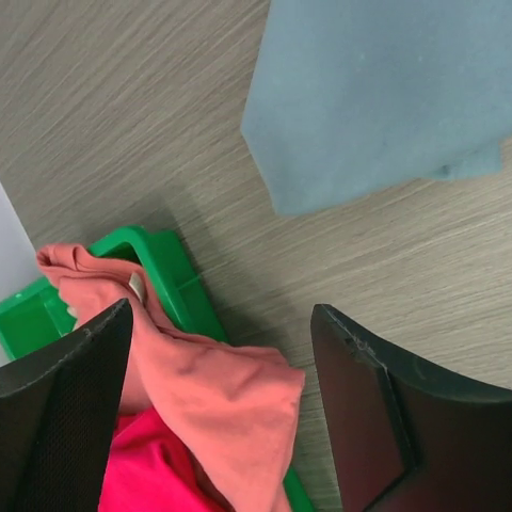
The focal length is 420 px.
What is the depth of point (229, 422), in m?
0.29
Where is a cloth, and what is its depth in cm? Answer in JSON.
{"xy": [227, 399], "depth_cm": 28.9}
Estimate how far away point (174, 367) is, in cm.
29.1
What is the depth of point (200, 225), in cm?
36.1
